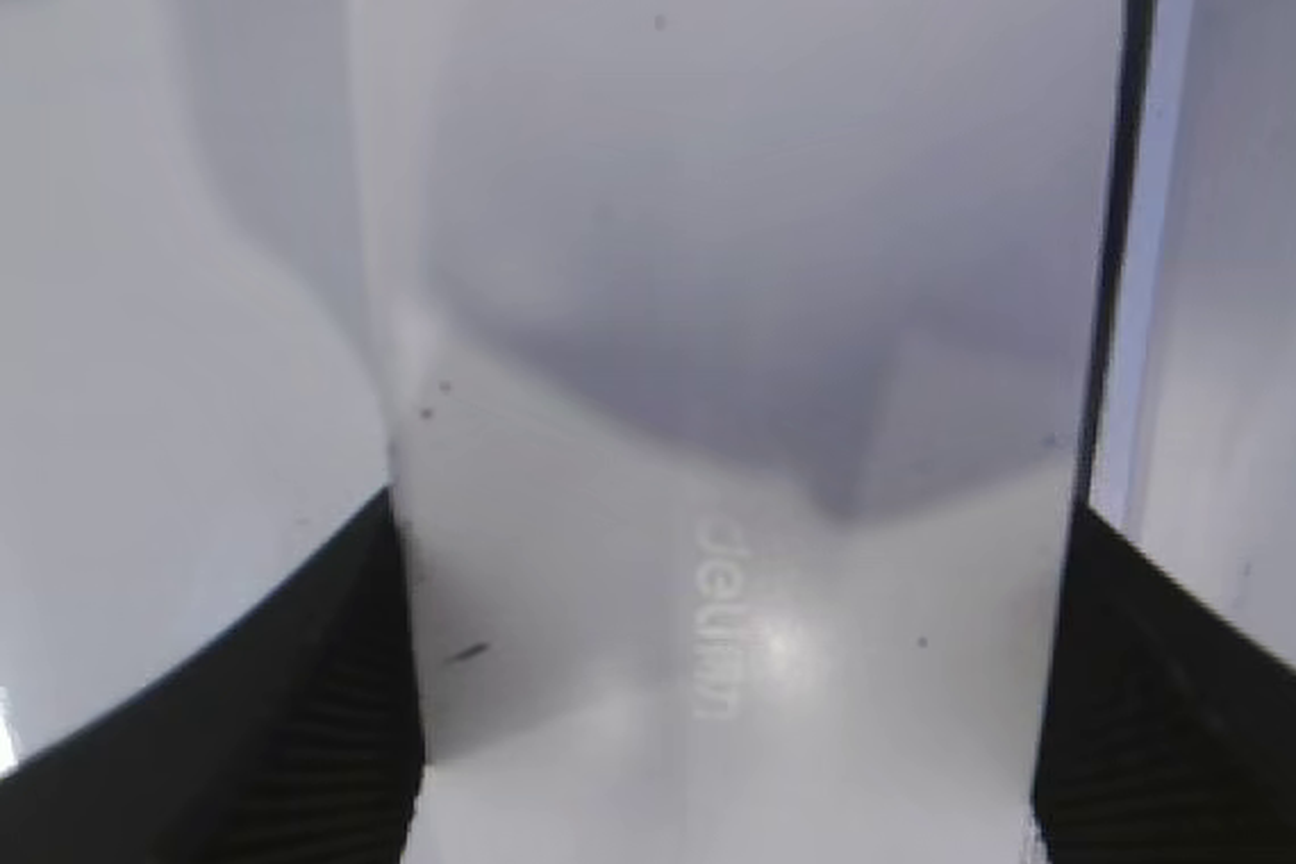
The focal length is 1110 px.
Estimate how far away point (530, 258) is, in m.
0.09
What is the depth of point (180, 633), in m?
0.14
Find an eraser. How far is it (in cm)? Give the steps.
Location: (728, 269)
Endpoints: (383, 359), (1087, 359)
Span in the image = 1087 - 383 = 704 px
Actual span ≈ 6.0 cm
Depth = focal length · actual span / span in the image = 1110 · 6.0 / 704 = 9.5 cm
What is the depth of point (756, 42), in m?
0.09
